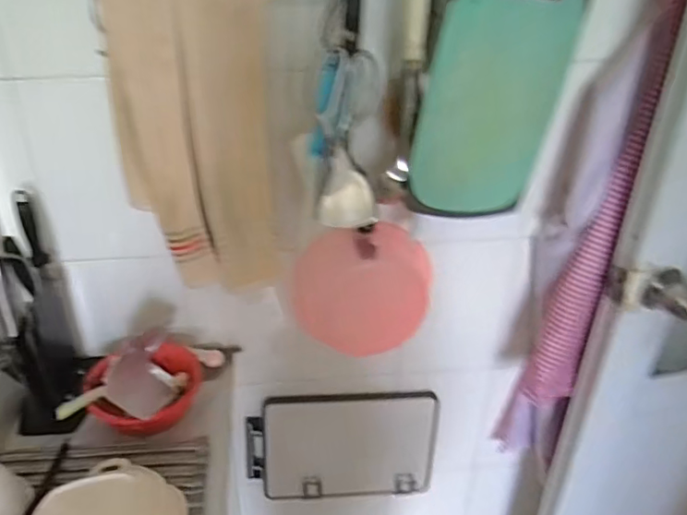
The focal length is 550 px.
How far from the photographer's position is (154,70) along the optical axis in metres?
0.653

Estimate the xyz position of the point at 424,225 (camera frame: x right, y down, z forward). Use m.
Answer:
(0.147, -0.058, 1.025)

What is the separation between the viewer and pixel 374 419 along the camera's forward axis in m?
1.178

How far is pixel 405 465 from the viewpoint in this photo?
122.6cm

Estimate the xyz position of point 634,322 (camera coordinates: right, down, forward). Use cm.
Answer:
(46.4, 10.4, 91.8)

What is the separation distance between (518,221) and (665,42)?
1.097 feet

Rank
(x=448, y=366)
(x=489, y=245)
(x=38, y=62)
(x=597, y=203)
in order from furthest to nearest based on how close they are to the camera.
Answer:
1. (x=448, y=366)
2. (x=489, y=245)
3. (x=597, y=203)
4. (x=38, y=62)

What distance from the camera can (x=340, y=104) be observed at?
0.713 m

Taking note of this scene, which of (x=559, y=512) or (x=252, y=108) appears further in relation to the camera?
(x=559, y=512)

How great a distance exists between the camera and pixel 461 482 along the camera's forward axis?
1.347m

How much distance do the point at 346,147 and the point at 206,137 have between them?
18.8 centimetres

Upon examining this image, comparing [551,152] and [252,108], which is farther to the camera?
[551,152]

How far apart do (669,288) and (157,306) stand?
839mm

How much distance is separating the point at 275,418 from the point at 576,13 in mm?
872

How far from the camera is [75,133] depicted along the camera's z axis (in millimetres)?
840

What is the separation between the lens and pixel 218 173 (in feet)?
2.308

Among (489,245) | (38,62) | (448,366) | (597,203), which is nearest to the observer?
(38,62)

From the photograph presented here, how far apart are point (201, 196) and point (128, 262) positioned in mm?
311

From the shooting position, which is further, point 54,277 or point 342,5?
point 54,277

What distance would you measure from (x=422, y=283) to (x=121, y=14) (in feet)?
2.008

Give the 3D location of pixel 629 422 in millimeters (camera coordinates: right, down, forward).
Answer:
(514, 298, 1037)

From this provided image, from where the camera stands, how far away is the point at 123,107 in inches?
26.42

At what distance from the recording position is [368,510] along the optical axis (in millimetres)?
1446
